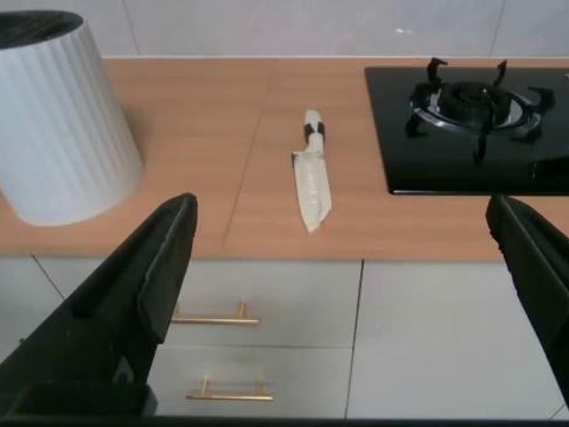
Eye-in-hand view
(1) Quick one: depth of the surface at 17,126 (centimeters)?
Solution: The surface at 17,126 sits about 38.3 centimeters away.
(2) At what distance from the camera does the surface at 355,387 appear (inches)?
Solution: I'd say 28.9 inches.
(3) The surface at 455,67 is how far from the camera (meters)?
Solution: Its depth is about 0.773 meters.
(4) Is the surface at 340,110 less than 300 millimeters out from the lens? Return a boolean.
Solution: False
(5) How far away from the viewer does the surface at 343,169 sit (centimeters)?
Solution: Maybe 52.8 centimeters.
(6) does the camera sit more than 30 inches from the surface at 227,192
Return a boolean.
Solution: False
